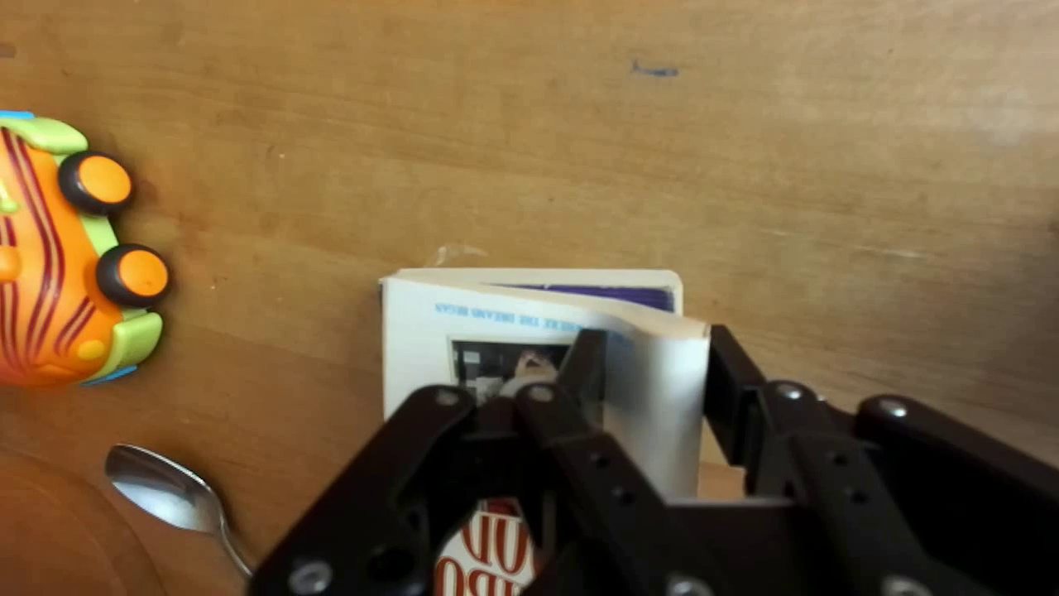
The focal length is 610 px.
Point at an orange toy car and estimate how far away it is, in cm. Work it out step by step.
Position in the image: (83, 282)
Opposite edges: (84, 137), (84, 381)
Span in pixels = 381 - 137 = 244 px
Physical span: about 10.9 cm
Distance = focal length * physical span / span in pixels = 610 * 10.9 / 244 = 27.2 cm
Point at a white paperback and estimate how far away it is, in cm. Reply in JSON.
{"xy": [476, 336], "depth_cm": 17.7}
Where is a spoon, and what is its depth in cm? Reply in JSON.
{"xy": [155, 483], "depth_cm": 29.9}
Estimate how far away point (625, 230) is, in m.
0.204
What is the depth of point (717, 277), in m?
0.197
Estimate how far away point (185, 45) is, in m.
0.254
